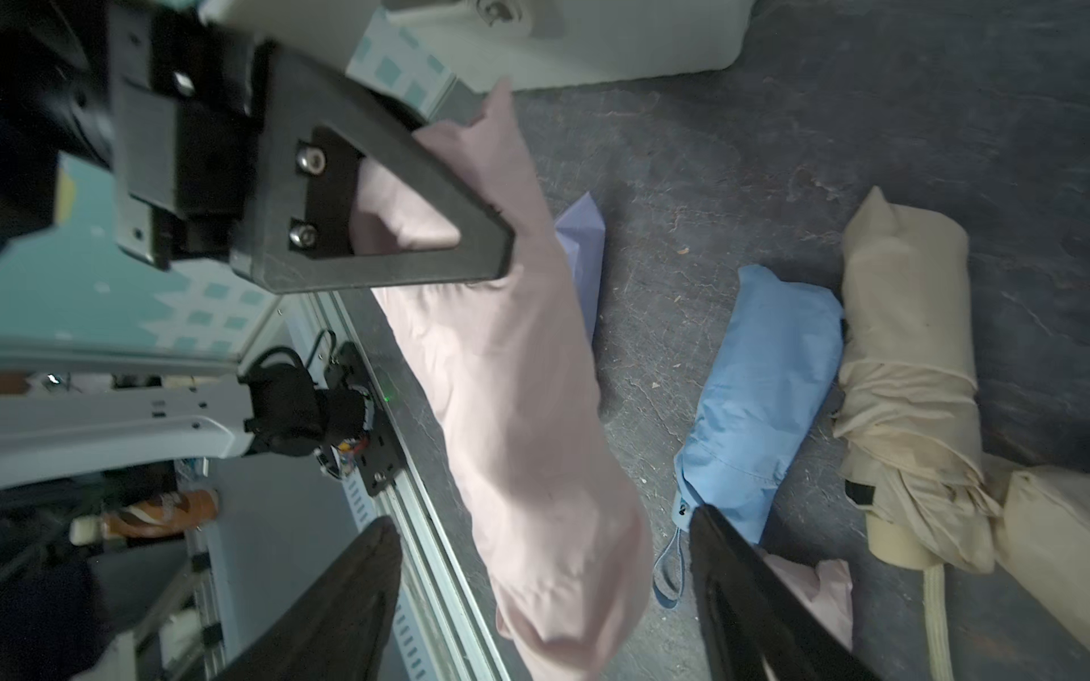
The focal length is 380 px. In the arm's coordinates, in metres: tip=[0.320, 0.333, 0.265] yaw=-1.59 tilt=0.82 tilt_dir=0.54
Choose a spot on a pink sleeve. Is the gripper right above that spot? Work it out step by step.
Pink sleeve: at (494, 339)
Going straight down, the gripper lands at: (682, 461)
Gap right in the picture ≈ -0.018 m
Gap up in the picture ≈ 0.051 m
Picture right, in the arm's axes = (cos(yaw), sin(yaw)) = (cos(-1.59), sin(-1.59)) = (-0.019, -1.000)
Picture up, in the arm's axes = (-sin(yaw), cos(yaw)) = (1.000, -0.019)
Move = gap right · picture right + gap up · picture up = -0.018 · (-0.019, -1.000) + 0.051 · (1.000, -0.019) = (0.051, 0.017) m
Target = tip + move = (0.320, 0.333) + (0.051, 0.017) = (0.371, 0.350) m
Distance to move = √(0.051² + 0.017²) = 0.054 m
Lined up (within 0.02 m)? 0.054 ≥ 0.02, so no
